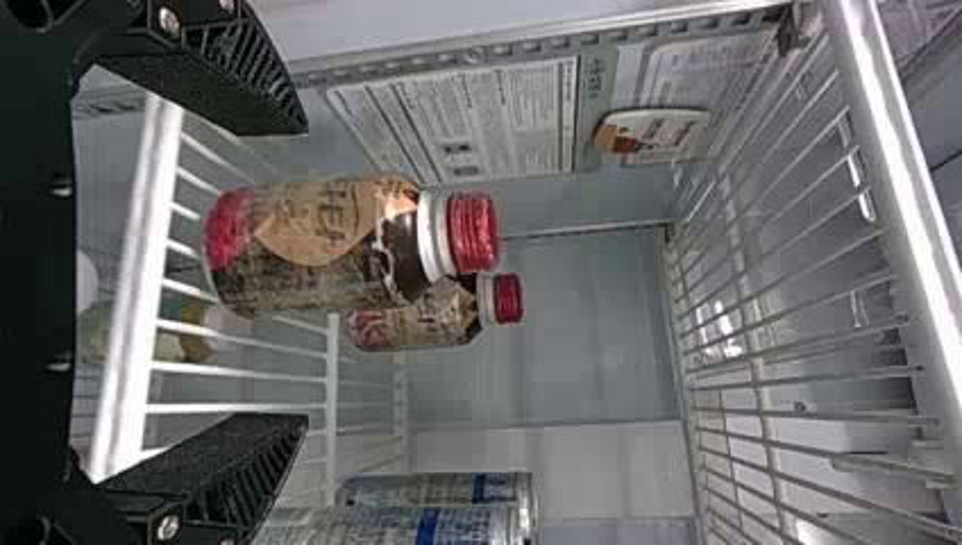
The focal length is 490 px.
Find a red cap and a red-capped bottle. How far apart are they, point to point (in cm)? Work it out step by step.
Red cap: at (473, 216), depth ≈ 21.8 cm
Red-capped bottle: at (346, 244), depth ≈ 20.9 cm
Gap in the image plane ≈ 5.5 cm
Depth gap = 21.8 - 20.9 = 0.9 cm
Total distance = sqrt(gap in the image plane^2 + depth gap^2) = sqrt(5.5^2 + 0.9^2) = 5.6 cm
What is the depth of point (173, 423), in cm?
52.1
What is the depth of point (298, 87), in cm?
26.4
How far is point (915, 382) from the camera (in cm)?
43.1
